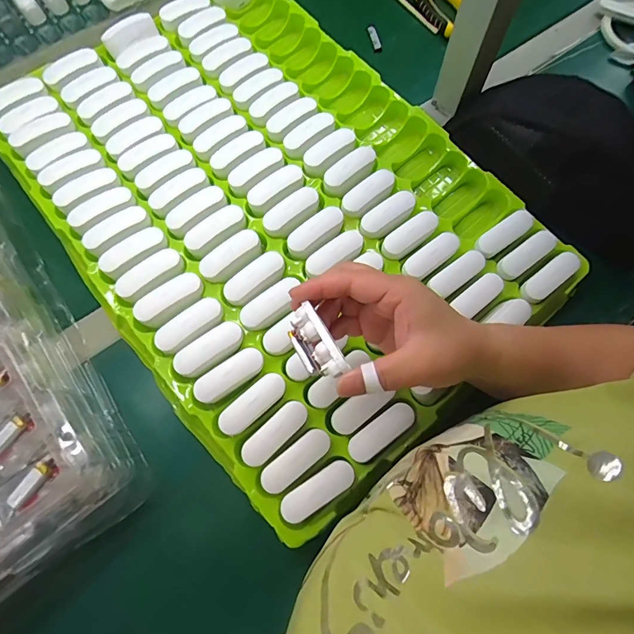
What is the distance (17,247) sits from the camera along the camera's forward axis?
42.3 cm

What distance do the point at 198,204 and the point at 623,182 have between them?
16.19 inches

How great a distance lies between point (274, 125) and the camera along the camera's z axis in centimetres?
43.4

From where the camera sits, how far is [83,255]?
40.2 centimetres

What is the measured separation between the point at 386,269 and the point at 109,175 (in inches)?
11.79

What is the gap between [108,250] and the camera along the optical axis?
394mm

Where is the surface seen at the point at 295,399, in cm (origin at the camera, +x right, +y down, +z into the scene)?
(-1.8, 7.5, 36.6)

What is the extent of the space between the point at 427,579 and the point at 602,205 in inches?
14.70

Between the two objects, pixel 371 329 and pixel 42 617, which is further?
pixel 42 617

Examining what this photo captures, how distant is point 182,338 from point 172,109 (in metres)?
0.27

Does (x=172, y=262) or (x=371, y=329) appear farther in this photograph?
(x=172, y=262)

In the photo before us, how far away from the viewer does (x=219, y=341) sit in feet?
1.21

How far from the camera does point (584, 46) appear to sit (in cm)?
47.1

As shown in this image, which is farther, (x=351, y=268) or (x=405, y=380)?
(x=351, y=268)

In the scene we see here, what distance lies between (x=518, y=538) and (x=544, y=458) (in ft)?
0.15

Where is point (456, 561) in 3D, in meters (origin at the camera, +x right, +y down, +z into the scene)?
(0.076, 0.133, 0.217)

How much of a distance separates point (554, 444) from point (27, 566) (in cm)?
39.2

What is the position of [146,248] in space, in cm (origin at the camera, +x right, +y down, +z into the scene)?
(-16.5, -6.6, 39.5)

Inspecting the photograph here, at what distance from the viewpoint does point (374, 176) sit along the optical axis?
40.8 centimetres

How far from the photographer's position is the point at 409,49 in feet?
1.63

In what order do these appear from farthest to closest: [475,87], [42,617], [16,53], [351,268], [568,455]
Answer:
[16,53] → [475,87] → [42,617] → [351,268] → [568,455]

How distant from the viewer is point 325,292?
0.28m

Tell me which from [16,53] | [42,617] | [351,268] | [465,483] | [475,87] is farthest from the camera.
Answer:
[16,53]
